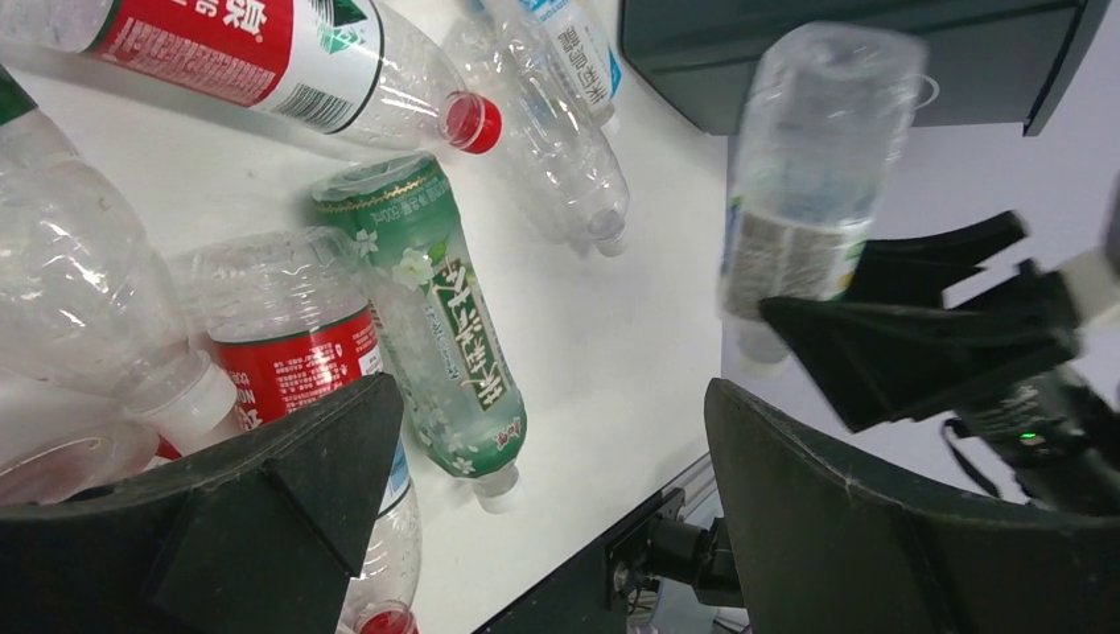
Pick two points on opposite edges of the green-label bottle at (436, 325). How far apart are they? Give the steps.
Real size ≈ 5.5 cm
Opposite edges: (388, 347), (485, 303)
Size in the image = √((485 - 388)² + (347 - 303)²) = 107 px
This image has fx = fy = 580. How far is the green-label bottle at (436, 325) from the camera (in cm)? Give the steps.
Distance = focal length × real size / size in the image = 580 × 5.5 / 107 = 29.8 cm
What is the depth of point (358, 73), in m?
0.235
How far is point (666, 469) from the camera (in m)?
0.698
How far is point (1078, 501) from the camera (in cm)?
28.7
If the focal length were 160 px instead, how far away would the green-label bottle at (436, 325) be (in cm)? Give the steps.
Distance = focal length × real size / size in the image = 160 × 5.5 / 107 = 8.2 cm
